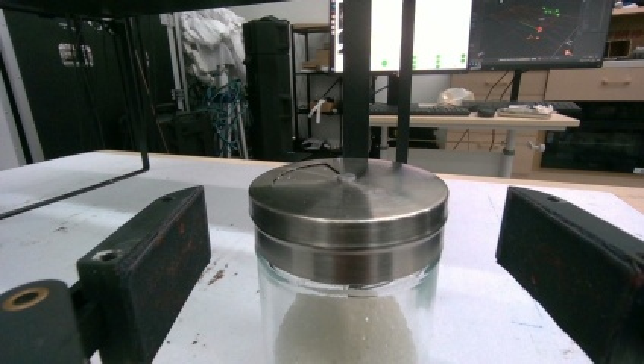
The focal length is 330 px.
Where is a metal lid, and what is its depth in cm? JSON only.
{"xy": [350, 214], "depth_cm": 6.4}
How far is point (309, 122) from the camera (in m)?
3.387
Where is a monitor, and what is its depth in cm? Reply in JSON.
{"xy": [533, 34], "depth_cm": 131.3}
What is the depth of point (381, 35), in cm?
143.1
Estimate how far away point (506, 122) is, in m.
1.114
